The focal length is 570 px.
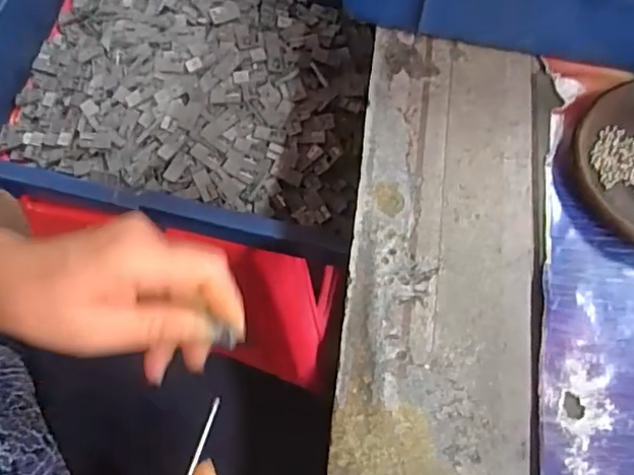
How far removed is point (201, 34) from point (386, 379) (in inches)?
15.38

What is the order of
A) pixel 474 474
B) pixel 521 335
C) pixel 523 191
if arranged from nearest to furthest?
pixel 474 474
pixel 521 335
pixel 523 191

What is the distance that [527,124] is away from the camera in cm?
37.0

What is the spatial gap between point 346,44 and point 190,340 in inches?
15.29

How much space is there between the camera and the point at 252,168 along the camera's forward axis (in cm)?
50.6

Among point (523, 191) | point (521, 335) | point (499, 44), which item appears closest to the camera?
point (521, 335)

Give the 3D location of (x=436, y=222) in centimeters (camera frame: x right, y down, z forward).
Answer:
(6.9, -0.7, 34.0)

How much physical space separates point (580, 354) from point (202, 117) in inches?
14.45

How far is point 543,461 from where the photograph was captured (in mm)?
277

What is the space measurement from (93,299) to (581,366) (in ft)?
0.815

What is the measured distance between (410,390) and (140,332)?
14.2cm

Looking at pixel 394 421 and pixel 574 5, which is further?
pixel 574 5

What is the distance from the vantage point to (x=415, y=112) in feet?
1.228

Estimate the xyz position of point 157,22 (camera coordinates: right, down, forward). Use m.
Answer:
(-0.155, -0.205, 0.573)

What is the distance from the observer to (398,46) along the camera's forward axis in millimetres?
398

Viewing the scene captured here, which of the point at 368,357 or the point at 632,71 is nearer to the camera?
the point at 368,357

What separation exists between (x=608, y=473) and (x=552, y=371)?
0.054 m

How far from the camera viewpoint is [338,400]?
0.967 ft

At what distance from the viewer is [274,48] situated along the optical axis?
1.832ft

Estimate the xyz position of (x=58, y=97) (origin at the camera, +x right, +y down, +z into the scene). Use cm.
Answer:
(-25.8, -13.7, 57.9)

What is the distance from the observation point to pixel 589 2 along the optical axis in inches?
13.24

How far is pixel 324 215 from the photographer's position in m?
0.510
